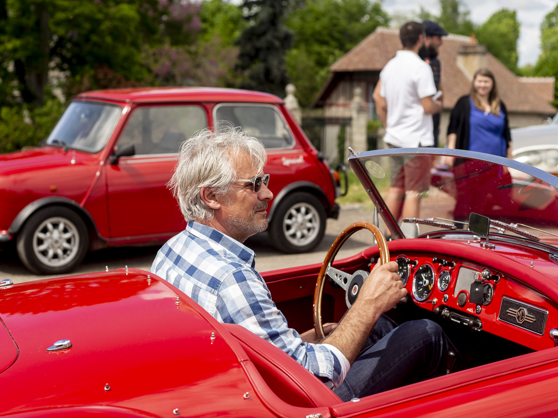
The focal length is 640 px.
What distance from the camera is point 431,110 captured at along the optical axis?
262 inches

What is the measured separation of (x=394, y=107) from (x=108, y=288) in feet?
16.9

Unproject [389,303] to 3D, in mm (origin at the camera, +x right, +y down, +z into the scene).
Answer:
(390, 333, 2268)

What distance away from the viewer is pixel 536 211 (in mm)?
2547

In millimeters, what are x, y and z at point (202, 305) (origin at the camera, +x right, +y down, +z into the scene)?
(-258, 326, 2129)

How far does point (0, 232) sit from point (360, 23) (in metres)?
64.2

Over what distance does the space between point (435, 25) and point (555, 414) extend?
619 centimetres

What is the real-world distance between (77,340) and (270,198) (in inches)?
41.3

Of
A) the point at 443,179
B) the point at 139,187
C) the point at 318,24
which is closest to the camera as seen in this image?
the point at 443,179

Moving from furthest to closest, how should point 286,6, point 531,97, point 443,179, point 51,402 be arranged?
point 531,97, point 286,6, point 443,179, point 51,402

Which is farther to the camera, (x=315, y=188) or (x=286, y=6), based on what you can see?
(x=286, y=6)

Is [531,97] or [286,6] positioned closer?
[286,6]

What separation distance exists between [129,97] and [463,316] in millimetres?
5153

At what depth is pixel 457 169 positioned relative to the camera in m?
2.78

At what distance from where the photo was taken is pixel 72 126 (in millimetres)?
7297

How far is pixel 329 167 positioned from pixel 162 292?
19.7 feet

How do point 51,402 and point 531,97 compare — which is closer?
point 51,402

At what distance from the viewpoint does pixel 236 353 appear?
1733mm

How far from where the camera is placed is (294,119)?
782 cm

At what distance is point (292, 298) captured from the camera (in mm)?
3077

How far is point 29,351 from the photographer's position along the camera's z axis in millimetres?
1649

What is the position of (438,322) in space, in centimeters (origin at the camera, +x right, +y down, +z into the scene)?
(78, 56, 317)

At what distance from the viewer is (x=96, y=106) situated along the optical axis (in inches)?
285
